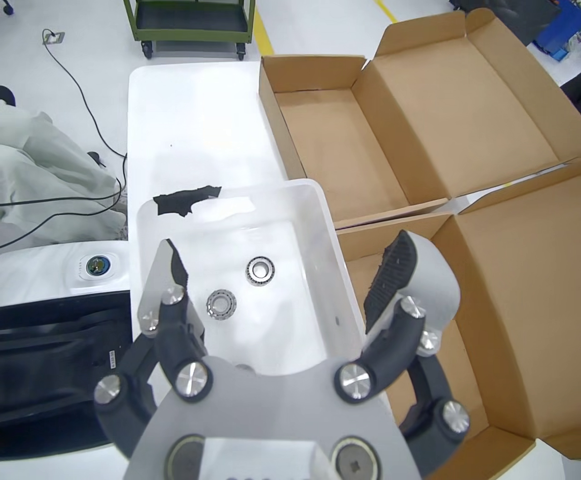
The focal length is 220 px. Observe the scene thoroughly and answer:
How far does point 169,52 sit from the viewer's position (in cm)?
122.1

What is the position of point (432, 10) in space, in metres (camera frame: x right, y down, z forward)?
(1.642, -2.402, 2.126)

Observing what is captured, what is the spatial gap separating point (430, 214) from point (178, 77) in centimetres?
49.6

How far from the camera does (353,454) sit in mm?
44

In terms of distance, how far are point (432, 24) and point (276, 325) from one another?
1.915 ft

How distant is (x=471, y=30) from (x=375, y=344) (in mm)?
618

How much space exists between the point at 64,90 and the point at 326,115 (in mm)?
1442

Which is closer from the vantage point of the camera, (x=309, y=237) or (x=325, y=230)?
(x=325, y=230)

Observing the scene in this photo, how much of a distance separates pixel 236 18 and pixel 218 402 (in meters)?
1.765

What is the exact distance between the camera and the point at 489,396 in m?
0.271

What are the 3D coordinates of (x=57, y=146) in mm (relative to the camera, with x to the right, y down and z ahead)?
(-557, -202, 495)

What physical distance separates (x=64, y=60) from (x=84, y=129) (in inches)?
23.11

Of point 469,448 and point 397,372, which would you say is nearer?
point 397,372

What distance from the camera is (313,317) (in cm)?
29.4

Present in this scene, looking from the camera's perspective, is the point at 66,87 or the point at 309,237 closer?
the point at 309,237

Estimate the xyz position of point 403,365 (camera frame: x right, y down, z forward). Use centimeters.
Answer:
(3.7, 4.3, 6.5)

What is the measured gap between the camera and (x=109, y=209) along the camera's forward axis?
0.649 meters

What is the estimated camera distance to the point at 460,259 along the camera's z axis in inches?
11.63

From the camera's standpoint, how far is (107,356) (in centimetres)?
50.3

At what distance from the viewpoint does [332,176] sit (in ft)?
1.214

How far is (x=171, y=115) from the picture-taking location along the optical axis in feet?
1.208

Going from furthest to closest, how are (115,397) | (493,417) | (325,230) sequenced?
(493,417)
(325,230)
(115,397)

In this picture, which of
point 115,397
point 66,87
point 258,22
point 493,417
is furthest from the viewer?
point 258,22
